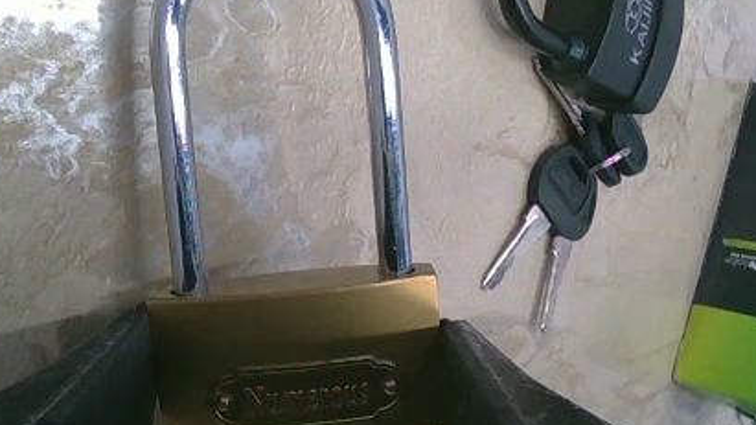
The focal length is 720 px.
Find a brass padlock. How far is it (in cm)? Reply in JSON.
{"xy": [298, 378], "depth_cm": 13.6}
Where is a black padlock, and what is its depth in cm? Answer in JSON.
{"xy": [606, 37], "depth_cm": 22.9}
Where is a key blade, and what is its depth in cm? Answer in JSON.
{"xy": [532, 227], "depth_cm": 25.3}
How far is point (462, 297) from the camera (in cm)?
23.6
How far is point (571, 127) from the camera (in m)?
0.270
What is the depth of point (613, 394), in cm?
33.9
